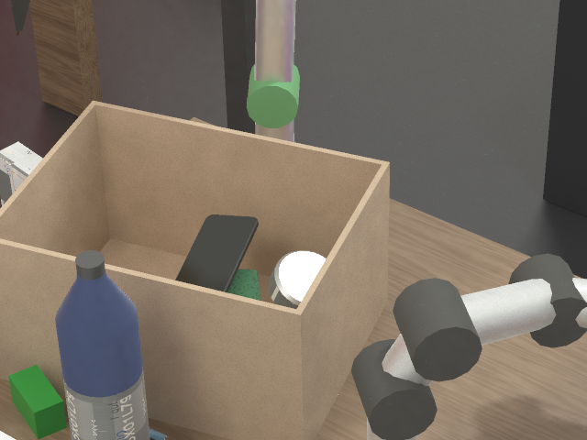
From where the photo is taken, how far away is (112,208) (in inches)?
90.17

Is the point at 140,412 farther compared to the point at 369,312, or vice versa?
the point at 369,312

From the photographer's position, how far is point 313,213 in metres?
2.164

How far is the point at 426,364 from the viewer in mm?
1778

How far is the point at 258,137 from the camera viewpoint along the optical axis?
2.129 metres

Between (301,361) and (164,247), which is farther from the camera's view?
(164,247)

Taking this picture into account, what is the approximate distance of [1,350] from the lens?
2083mm

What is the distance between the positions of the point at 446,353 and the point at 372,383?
0.303 ft

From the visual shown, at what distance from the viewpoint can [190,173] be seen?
220.2 centimetres

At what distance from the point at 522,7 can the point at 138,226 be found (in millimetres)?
2096

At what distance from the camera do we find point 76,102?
3.813m

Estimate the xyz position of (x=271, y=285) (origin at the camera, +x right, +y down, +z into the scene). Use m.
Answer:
(-0.027, 0.079, 2.076)

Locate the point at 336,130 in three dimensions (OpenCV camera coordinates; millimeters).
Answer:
(93, -196, 3778)

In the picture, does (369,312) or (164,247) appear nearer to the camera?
(369,312)

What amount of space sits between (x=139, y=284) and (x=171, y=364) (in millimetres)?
115

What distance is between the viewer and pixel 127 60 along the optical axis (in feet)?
13.200

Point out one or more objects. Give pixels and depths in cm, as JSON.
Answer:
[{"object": "phone", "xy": [218, 251], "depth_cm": 208.5}, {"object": "bottle", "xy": [101, 357], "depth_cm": 182.6}]

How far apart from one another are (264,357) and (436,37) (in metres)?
2.264
